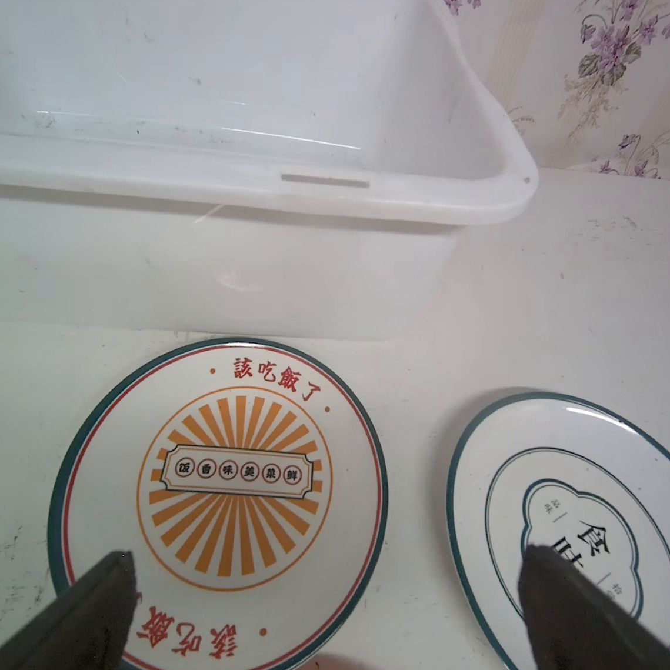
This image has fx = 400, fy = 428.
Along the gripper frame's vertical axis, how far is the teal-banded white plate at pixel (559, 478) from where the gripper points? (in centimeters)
Move the gripper 10.2cm down.
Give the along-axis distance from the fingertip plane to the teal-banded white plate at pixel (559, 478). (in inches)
5.2in.
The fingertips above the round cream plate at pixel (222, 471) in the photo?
No.
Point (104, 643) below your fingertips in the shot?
Yes.
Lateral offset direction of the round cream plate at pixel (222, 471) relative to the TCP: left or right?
Looks like left.
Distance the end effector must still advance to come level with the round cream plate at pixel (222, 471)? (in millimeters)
Roughly 117mm.
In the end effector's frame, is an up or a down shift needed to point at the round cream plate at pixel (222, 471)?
It's down in the gripper's frame.
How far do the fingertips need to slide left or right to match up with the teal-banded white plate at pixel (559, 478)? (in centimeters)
15.4cm right.
